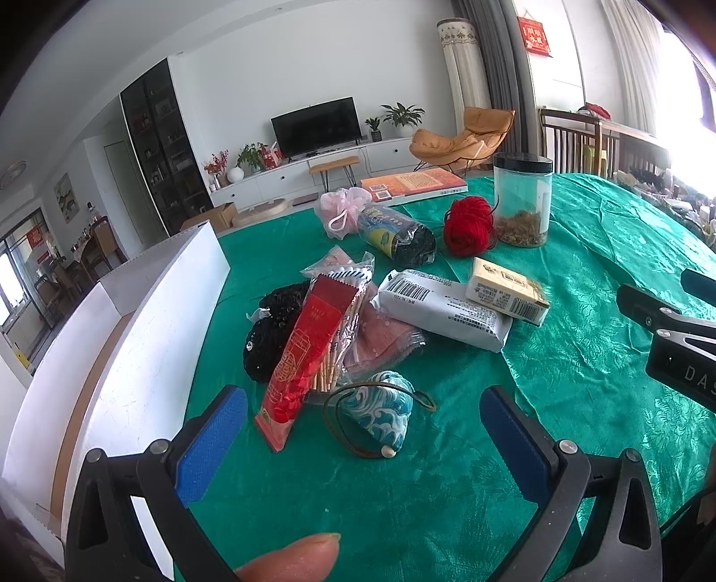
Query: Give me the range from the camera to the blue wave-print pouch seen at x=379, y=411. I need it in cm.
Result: 16.6 cm
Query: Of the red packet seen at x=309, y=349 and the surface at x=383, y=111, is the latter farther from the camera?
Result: Yes
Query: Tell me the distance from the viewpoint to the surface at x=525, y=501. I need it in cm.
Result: 11.7 cm
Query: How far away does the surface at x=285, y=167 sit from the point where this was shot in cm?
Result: 248.0 cm
